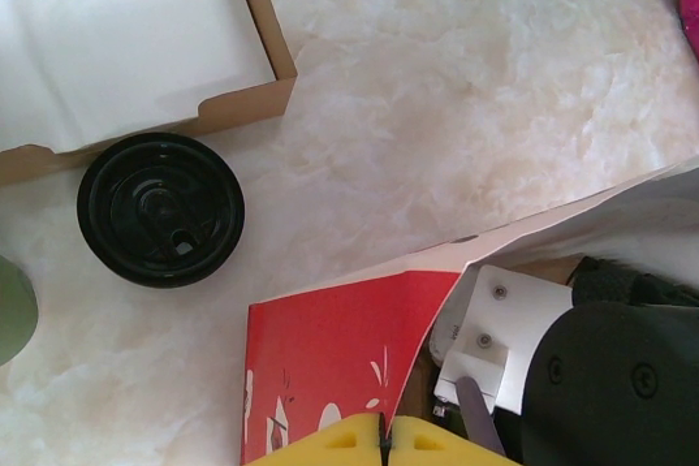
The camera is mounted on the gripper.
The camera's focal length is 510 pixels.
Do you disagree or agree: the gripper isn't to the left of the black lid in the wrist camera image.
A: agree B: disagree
A

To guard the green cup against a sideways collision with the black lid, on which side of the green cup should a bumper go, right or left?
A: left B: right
B

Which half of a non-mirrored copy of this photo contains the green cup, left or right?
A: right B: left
B

